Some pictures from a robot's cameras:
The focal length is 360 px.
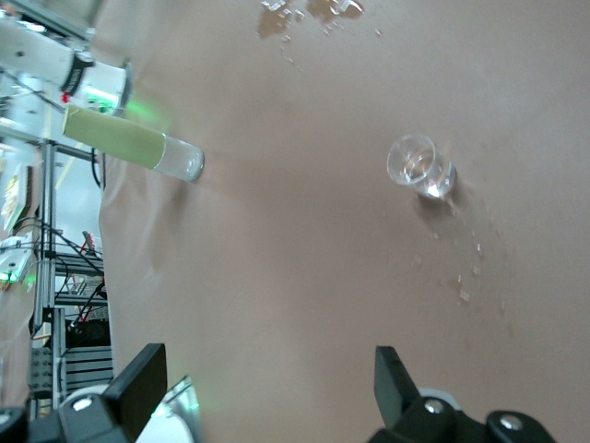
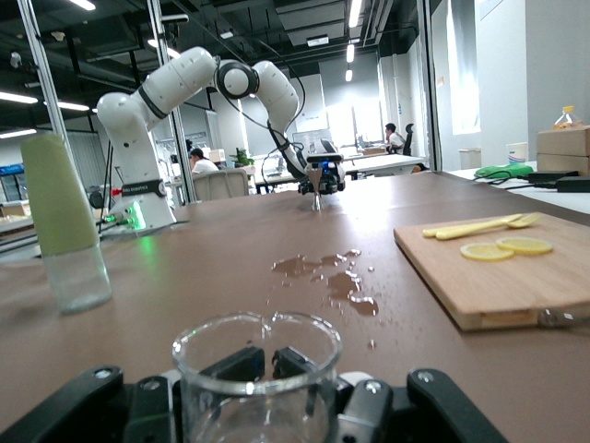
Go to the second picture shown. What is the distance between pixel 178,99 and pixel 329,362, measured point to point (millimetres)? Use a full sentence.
Taking depth into account, pixel 178,99 and pixel 329,362 are 1043 millimetres apart.
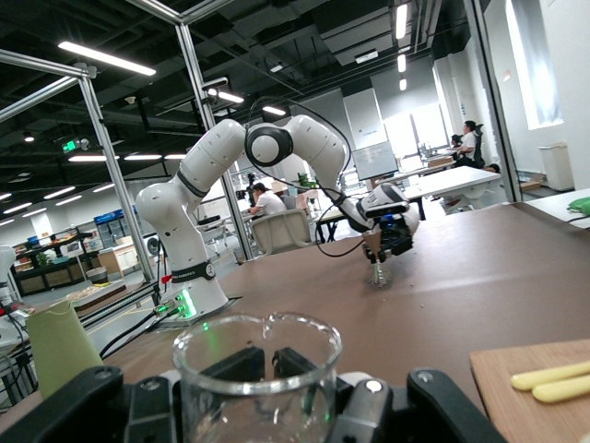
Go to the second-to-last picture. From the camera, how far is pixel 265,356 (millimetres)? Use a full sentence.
Pixel 265,356 sits 143 millimetres from the camera.
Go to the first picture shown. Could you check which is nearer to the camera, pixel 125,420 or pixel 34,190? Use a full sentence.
Looking at pixel 125,420 and pixel 34,190, what sits nearer the lens is pixel 125,420.
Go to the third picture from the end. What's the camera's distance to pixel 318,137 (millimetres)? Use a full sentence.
Pixel 318,137 appears at a camera distance of 501 millimetres.
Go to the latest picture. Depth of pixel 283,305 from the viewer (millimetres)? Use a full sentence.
The range from the camera to pixel 283,305 is 928 millimetres.
